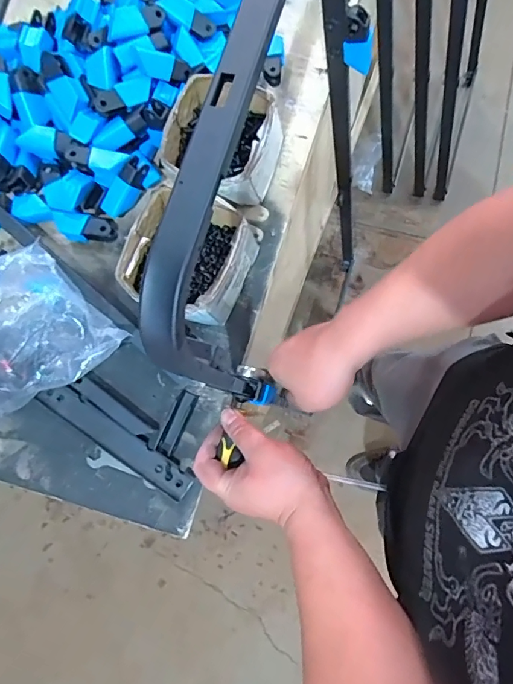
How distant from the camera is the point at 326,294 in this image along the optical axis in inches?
54.58

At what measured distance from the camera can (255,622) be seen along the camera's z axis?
4.052 feet

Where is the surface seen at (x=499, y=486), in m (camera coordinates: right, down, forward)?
(0.152, 0.089, 0.271)

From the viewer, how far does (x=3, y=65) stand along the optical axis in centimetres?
67.4

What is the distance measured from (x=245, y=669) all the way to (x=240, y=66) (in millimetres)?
1362

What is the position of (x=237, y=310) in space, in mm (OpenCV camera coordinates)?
(-23, -45, 631)

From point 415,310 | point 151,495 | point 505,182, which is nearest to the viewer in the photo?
point 415,310

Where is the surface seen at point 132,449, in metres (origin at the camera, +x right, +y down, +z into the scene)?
(-0.154, 0.135, 0.604)

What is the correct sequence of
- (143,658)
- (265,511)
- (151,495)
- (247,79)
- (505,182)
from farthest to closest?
(505,182), (143,658), (151,495), (265,511), (247,79)

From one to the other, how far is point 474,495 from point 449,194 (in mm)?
1295

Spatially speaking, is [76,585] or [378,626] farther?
[76,585]

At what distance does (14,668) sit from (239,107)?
1514mm

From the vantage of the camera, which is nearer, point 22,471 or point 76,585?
point 22,471

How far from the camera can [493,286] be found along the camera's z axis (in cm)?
34.0

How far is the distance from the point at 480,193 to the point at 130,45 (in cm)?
112.5

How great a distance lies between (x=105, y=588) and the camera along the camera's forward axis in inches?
51.26

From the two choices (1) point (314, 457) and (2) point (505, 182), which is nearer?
(1) point (314, 457)

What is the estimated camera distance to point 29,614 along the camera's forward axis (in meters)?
1.297

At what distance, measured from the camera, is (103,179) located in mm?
653

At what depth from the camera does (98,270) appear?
663mm

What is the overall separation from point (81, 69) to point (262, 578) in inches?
47.36

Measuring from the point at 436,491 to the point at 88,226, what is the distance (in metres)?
0.566

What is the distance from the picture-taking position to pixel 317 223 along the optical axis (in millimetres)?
1351
